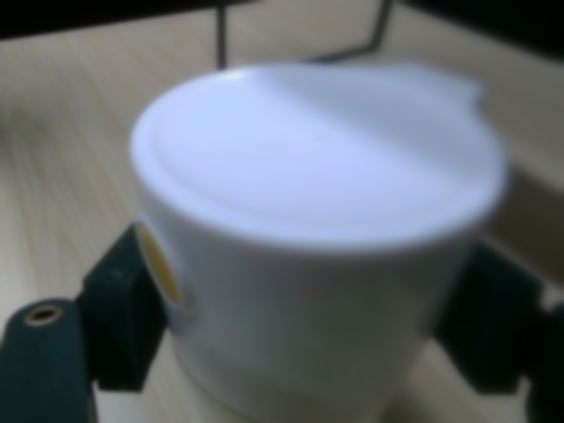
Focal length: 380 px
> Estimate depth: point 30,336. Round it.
6 cm
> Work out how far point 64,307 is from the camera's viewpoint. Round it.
6 cm
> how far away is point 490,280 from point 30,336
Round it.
8 cm
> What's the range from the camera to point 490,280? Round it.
7 cm
